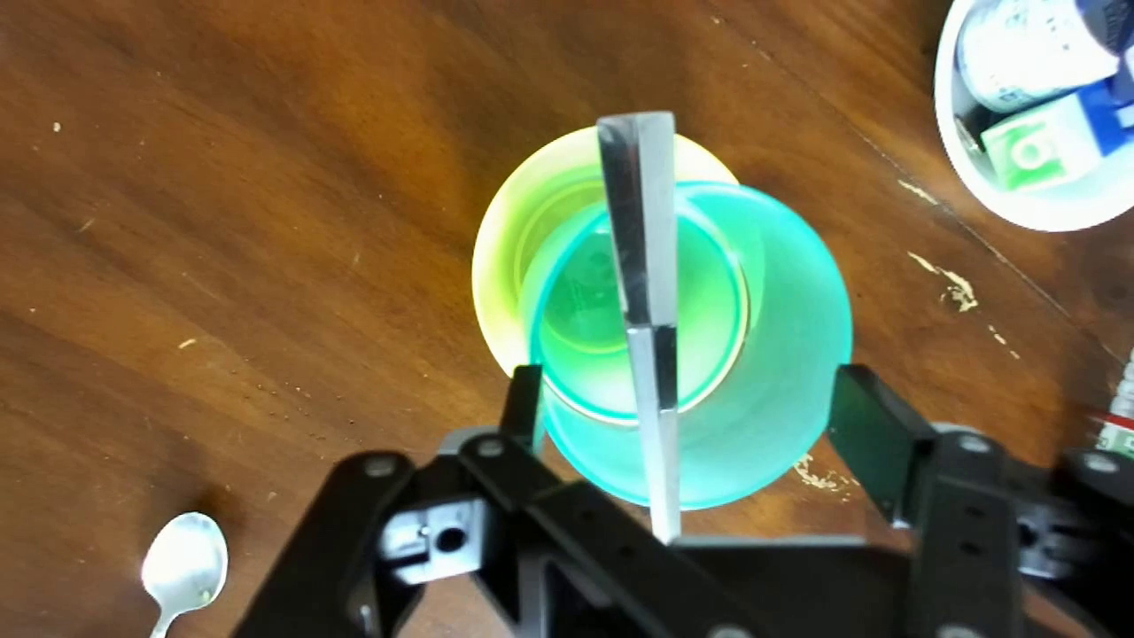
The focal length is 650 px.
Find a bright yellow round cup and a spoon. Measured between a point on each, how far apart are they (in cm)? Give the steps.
Bright yellow round cup: at (553, 187), depth ≈ 27.0 cm
Spoon: at (187, 556), depth ≈ 28.9 cm
Offset in the image plane ≈ 22.9 cm
Depth offset = 28.9 - 27.0 = 1.9 cm
Total distance = √(offset in the image plane² + depth offset²) = √(22.9² + 1.9²) = 23.0 cm
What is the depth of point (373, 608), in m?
0.088
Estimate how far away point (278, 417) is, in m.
0.295
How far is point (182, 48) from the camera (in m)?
0.265
